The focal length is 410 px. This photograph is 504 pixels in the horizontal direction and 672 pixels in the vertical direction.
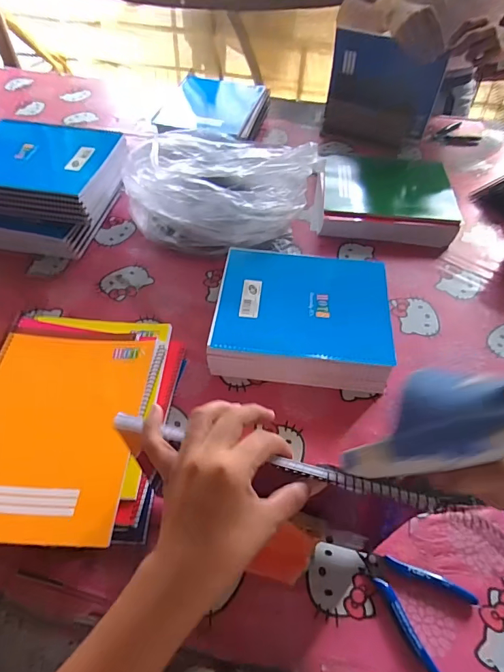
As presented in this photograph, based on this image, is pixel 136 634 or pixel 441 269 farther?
pixel 441 269

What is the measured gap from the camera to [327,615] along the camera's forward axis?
0.421 metres

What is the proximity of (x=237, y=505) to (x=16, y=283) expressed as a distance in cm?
61.8

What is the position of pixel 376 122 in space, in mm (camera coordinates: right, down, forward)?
(306, -526, 1008)

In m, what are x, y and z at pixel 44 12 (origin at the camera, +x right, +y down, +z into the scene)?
(-0.811, -1.264, 1.601)

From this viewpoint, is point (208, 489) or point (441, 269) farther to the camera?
point (441, 269)

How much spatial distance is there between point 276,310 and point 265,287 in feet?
0.153

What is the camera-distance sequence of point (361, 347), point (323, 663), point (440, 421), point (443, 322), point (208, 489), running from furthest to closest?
point (443, 322) → point (361, 347) → point (323, 663) → point (208, 489) → point (440, 421)

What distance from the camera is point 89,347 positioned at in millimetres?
547

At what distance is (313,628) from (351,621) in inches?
1.57

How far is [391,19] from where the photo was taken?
89.2 cm

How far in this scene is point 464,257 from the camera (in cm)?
76.5

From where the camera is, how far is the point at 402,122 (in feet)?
3.218

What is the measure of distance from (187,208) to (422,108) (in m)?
0.645

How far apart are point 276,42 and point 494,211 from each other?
4.005ft

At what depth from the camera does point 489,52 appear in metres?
0.818

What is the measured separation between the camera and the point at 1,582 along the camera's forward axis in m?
0.432

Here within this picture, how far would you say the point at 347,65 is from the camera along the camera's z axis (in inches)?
37.80

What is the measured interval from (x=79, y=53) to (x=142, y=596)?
2.131 m

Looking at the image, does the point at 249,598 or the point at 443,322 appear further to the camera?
the point at 443,322

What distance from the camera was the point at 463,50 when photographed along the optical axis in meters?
0.825

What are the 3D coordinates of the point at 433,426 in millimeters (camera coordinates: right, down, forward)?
(104, 52, 234)

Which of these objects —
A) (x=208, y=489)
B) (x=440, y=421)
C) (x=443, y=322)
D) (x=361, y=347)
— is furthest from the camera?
(x=443, y=322)
